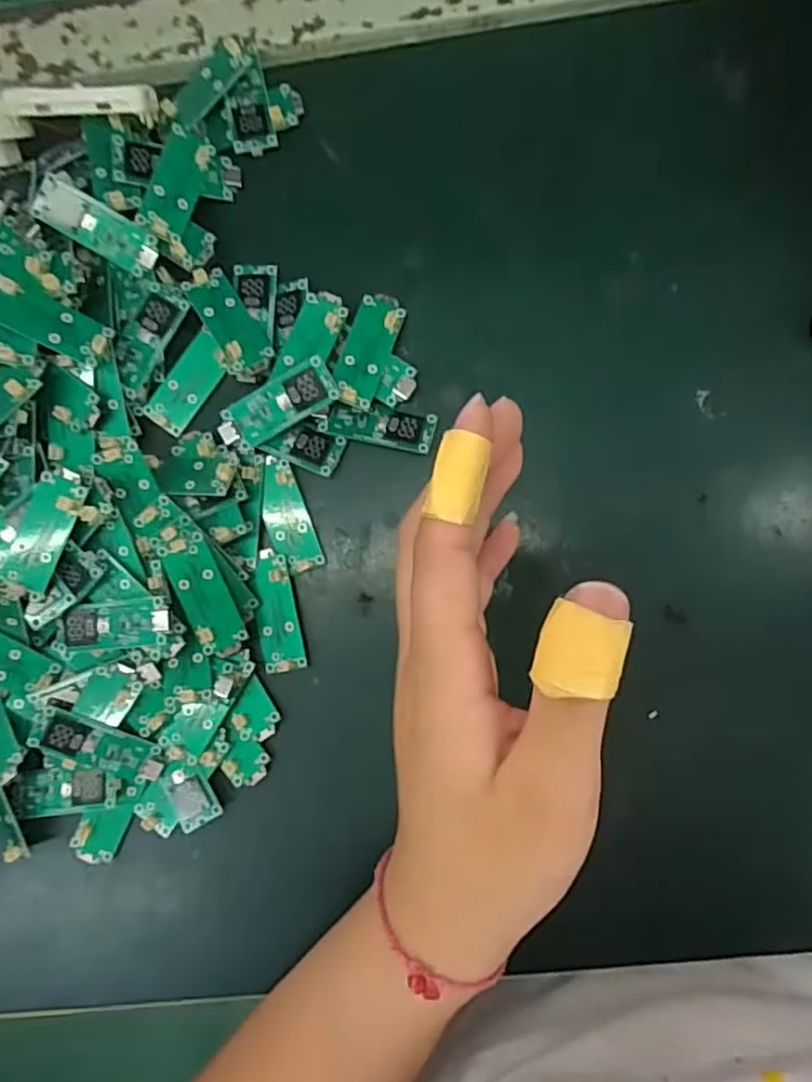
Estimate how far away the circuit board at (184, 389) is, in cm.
28.1
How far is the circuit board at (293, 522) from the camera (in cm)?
27.7
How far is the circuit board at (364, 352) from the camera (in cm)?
27.2
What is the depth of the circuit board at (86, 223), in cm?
27.0
